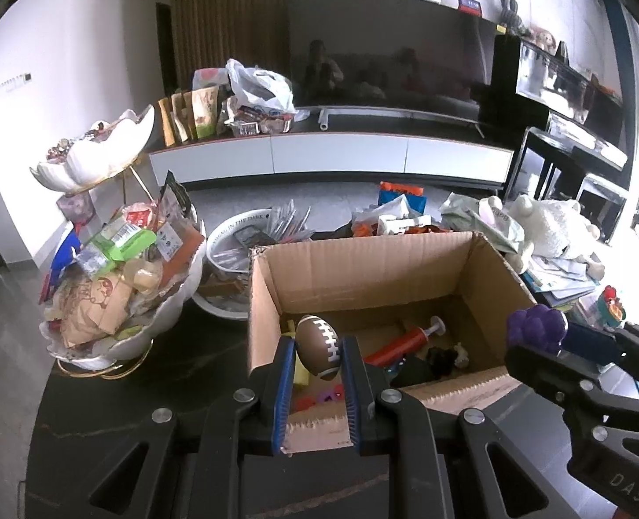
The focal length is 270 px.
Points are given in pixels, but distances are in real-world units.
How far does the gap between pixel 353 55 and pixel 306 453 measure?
1.561 metres

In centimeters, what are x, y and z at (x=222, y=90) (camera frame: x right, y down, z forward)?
(-51.2, -90.8, 117.8)

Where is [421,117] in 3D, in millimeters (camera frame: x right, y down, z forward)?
(610, -864, 1396)

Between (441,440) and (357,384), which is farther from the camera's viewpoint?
(357,384)

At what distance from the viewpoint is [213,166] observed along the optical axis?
123.3 cm

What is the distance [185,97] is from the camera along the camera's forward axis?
1.057 metres

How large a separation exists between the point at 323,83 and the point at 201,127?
66.9cm

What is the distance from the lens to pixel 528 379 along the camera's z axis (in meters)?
0.091

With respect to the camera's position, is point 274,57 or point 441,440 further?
point 274,57

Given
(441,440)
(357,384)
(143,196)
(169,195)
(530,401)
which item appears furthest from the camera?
(143,196)

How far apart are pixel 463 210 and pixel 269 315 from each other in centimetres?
33.7

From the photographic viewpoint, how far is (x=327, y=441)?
6.78 inches

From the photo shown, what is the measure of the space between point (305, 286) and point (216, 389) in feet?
0.564

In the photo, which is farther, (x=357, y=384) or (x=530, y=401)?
(x=530, y=401)

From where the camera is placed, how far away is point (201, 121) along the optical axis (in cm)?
114.1

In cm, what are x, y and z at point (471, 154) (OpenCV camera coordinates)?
(78.7, -55.8, 118.1)

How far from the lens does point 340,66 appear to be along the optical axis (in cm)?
116.0

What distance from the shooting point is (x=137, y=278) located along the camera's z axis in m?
0.251

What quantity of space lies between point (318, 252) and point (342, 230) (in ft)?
0.595

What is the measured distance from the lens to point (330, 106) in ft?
4.292

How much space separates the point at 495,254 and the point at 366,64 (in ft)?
4.544

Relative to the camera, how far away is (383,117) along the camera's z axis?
138.9 centimetres

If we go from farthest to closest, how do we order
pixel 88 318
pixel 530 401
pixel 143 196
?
pixel 143 196, pixel 530 401, pixel 88 318
